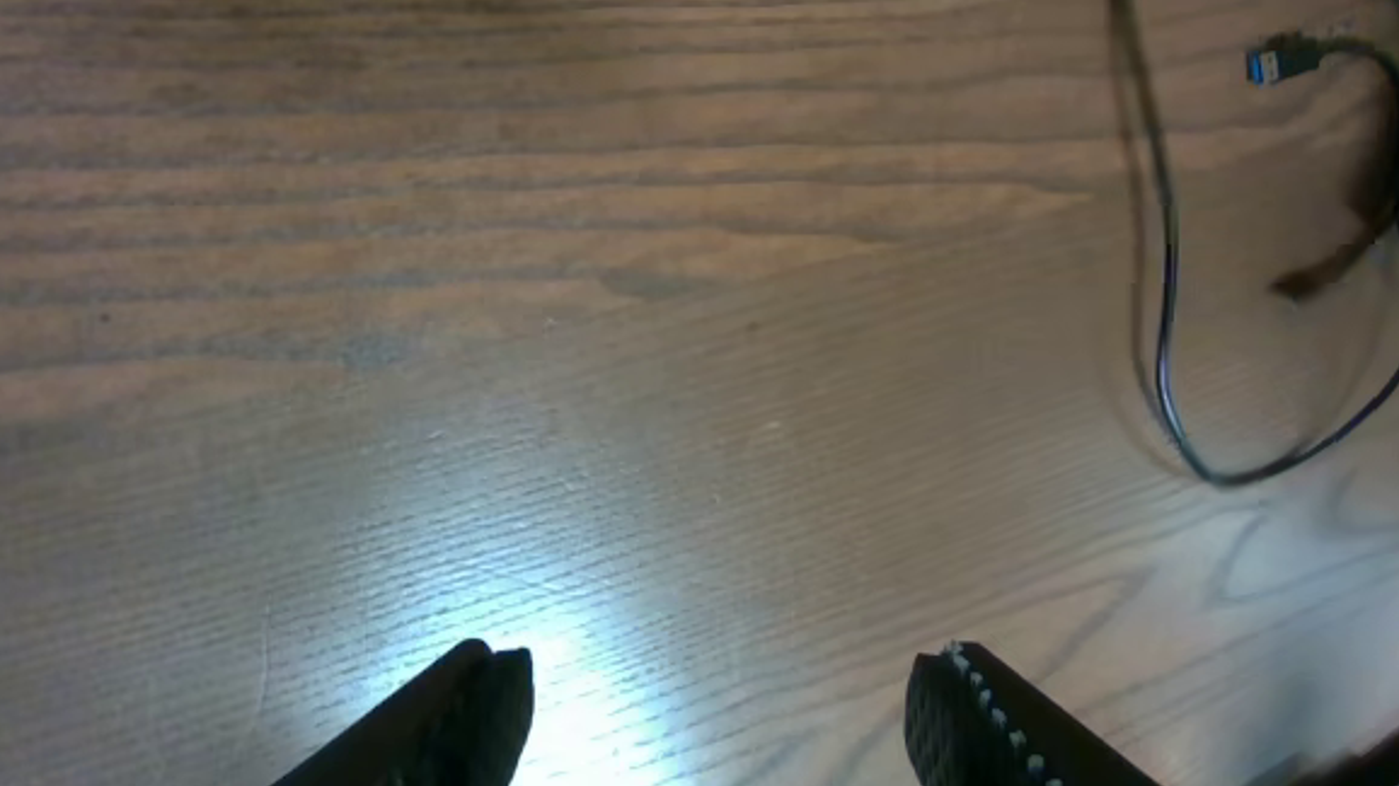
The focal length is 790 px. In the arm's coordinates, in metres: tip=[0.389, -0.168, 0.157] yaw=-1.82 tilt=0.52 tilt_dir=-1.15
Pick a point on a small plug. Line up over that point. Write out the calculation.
Small plug: pixel (1288, 54)
Where the gripper would land: (499, 446)
Error right in the picture ≈ 0.347 m
Error up in the picture ≈ 0.160 m
Picture right, in the arm's axes = (cos(yaw), sin(yaw)) = (cos(-1.82), sin(-1.82)) = (-0.247, -0.969)
Picture up, in the arm's axes = (-sin(yaw), cos(yaw)) = (0.969, -0.247)
Move = error right * picture right + error up * picture up = 0.347 * (-0.247, -0.969) + 0.160 * (0.969, -0.247) = (0.069, -0.376) m
Target = tip + move = (0.389, -0.168) + (0.069, -0.376) = (0.458, -0.544) m
Distance to move = sqrt(0.069^2 + (-0.376)^2) = 0.382 m
Lined up to begin with (within 0.02 m)? 0.382 >= 0.02, so no
